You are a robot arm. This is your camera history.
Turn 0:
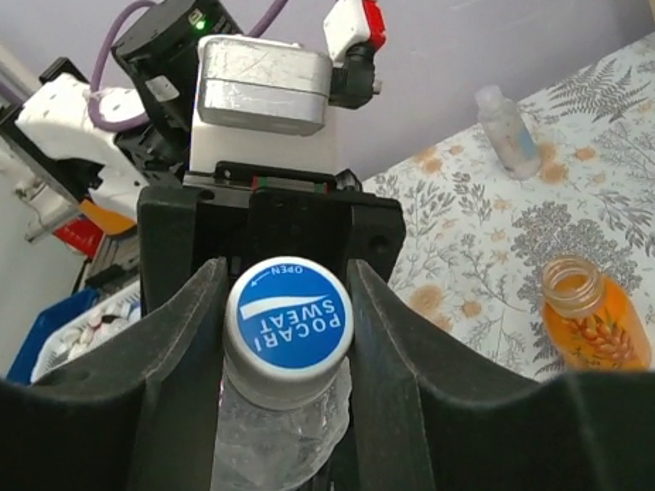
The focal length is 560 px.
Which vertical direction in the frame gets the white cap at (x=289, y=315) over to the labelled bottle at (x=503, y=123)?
up
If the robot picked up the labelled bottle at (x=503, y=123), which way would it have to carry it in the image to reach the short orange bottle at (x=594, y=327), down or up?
down
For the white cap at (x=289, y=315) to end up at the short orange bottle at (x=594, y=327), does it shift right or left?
right
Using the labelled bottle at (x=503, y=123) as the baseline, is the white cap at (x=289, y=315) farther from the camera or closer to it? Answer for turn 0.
closer
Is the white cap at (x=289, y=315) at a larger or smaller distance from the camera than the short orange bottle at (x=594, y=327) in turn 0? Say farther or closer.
closer
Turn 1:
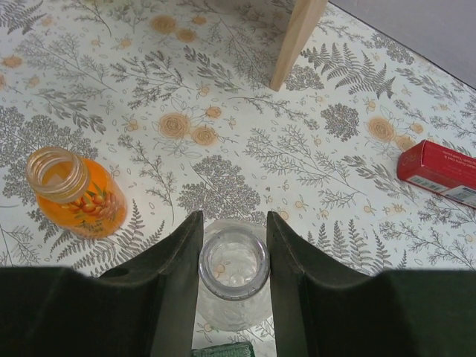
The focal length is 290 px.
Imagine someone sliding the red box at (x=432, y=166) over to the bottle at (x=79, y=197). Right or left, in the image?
left
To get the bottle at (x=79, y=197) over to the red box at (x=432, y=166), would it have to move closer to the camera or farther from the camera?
farther
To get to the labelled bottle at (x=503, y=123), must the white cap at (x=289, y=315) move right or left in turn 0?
right
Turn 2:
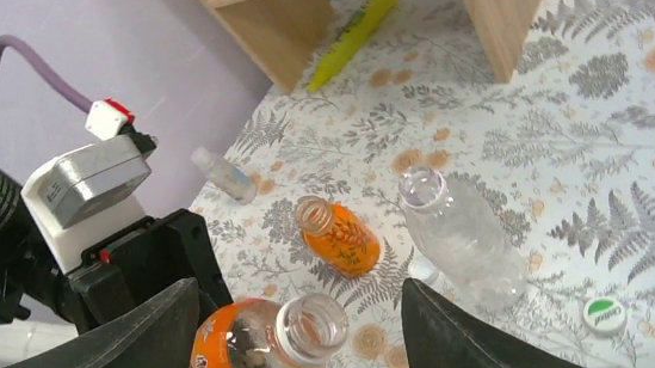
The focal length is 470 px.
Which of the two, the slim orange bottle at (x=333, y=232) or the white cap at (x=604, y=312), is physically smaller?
white cap
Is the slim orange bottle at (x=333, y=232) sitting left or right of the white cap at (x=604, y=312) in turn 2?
left
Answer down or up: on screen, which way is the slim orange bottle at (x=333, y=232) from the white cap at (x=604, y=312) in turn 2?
up
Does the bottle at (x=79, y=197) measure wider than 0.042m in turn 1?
Yes.
